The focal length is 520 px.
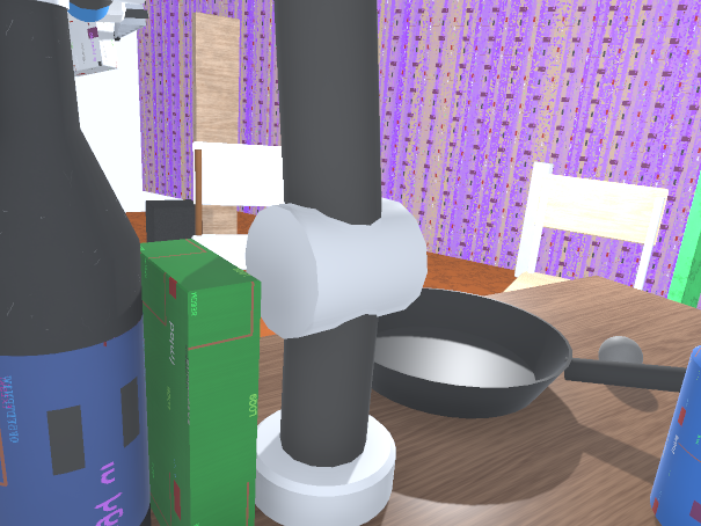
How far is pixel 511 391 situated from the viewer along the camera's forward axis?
434 millimetres

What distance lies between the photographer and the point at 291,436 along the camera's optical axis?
33.5cm

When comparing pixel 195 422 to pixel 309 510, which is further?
pixel 309 510

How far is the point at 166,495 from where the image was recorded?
0.992 feet

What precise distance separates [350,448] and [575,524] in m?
0.161

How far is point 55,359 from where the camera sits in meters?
0.213

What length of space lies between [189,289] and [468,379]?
35.5 cm

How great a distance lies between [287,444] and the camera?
1.115 ft

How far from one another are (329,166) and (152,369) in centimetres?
15.1

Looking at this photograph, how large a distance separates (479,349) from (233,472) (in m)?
0.372

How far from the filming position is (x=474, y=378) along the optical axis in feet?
1.715

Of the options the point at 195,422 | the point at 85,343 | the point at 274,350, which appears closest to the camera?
the point at 85,343

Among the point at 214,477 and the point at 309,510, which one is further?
the point at 309,510

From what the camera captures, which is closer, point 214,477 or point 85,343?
point 85,343

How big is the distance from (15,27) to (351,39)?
0.503ft

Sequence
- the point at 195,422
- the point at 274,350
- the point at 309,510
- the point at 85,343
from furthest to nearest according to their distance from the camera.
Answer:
the point at 274,350
the point at 309,510
the point at 195,422
the point at 85,343

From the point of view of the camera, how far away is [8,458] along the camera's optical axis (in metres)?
0.222

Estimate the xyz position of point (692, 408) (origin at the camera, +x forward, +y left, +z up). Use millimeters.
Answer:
(323, -213, -90)

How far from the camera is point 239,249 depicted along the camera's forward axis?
2072 millimetres

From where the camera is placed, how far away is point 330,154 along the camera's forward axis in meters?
0.284

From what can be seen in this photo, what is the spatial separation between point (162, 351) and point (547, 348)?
41.1 centimetres

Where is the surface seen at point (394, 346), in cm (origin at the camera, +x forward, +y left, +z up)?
(57.8, -4.9, -9.3)

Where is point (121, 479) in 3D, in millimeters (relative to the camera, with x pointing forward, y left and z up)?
(250, 109, -103)
